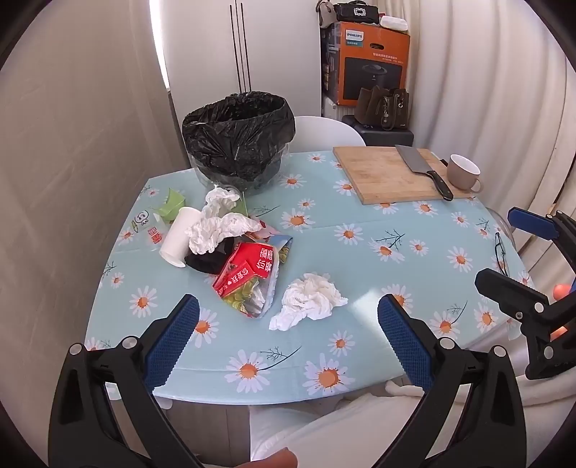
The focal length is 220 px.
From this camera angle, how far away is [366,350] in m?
0.263

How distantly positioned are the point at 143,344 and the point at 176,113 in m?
1.610

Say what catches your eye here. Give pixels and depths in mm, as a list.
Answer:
- lined bin (238, 144): 378 mm

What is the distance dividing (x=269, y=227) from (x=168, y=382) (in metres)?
0.318

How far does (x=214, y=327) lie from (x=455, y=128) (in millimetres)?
1156

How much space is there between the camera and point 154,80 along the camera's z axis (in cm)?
87.5

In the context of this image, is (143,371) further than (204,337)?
No

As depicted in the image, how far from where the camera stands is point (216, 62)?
1.020 m

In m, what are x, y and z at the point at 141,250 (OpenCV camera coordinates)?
(-0.315, 0.035, 0.404)

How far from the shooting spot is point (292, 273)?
0.357 meters

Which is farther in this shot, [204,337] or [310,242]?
[310,242]

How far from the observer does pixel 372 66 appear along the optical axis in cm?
90.4

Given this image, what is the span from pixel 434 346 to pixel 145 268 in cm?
45.9

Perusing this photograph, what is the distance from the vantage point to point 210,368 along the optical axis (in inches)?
9.97

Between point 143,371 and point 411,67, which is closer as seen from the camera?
point 143,371

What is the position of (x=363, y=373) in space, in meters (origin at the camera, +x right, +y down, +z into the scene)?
(0.101, 0.186, 0.240)

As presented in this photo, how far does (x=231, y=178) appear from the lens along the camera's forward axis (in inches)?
16.96

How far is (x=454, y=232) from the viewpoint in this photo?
0.393 meters
